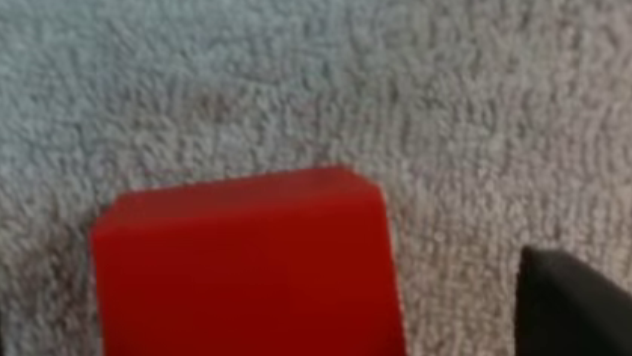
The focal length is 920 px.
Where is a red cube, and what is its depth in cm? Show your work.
Pixel: (248, 290)
Edge pixels: (102, 319), (395, 285)
Span in the image = sqrt((395 - 102)^2 + (319 - 285)^2) = 295 px
Actual span: about 3.8 cm
Distance = focal length * actual span / span in the image = 920 * 3.8 / 295 = 11.9 cm
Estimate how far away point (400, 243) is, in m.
0.160
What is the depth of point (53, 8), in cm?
16.2
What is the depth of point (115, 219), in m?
0.128
